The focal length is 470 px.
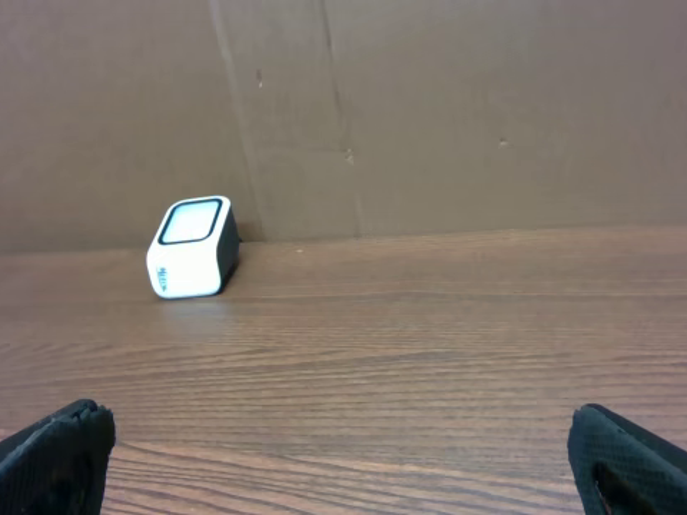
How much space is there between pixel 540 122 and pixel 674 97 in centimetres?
13.6

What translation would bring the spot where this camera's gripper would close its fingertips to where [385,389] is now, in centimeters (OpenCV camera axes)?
(3.3, 7.1, 27.7)

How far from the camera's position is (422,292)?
1.624 feet

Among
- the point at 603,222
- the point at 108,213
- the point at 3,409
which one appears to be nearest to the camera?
the point at 3,409

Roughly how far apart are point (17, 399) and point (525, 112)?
1.999 feet

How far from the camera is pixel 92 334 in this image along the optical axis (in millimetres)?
529

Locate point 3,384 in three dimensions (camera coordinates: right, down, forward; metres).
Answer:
(-0.340, 0.127, 0.465)

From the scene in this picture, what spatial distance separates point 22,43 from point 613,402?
846 millimetres

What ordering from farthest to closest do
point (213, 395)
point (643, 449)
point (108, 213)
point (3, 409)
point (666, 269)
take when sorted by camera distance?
point (108, 213)
point (666, 269)
point (3, 409)
point (213, 395)
point (643, 449)

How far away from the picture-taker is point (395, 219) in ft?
2.093

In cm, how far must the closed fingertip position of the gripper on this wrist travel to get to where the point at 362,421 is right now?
26.6

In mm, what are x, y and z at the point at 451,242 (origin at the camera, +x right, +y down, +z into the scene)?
(139, -19, 594)

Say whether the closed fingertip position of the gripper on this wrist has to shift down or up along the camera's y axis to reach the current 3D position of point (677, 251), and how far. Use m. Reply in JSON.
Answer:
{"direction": "up", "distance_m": 0.041}

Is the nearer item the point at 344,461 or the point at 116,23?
the point at 344,461

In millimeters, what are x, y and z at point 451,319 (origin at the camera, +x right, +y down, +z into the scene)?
(103, 59, 443)

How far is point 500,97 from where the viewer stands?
53.4 cm

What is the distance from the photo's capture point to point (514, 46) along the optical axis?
1.659 ft

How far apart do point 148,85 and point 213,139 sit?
0.378ft

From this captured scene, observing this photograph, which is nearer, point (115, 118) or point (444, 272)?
point (444, 272)

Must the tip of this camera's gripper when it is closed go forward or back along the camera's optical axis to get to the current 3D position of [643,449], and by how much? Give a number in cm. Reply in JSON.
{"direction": "back", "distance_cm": 2.2}

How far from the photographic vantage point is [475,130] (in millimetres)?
558

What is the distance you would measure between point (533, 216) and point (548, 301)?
0.177m

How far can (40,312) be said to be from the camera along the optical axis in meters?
0.603

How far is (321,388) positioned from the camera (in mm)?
384

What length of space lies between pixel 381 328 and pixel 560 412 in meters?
0.177

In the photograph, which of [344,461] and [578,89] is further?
[578,89]

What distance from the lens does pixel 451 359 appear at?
15.42 inches
